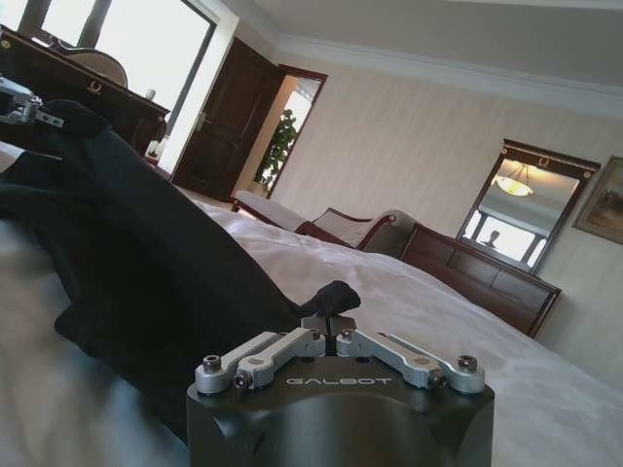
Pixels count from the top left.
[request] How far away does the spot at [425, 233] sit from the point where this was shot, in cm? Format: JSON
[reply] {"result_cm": 314.7}
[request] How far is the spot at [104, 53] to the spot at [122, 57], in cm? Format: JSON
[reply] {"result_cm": 51.6}
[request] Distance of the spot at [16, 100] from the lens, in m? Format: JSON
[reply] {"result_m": 0.418}
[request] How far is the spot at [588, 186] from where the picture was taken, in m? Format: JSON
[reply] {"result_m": 2.941}
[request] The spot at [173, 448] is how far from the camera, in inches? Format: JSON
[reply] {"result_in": 8.0}
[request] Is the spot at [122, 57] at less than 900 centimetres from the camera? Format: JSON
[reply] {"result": true}
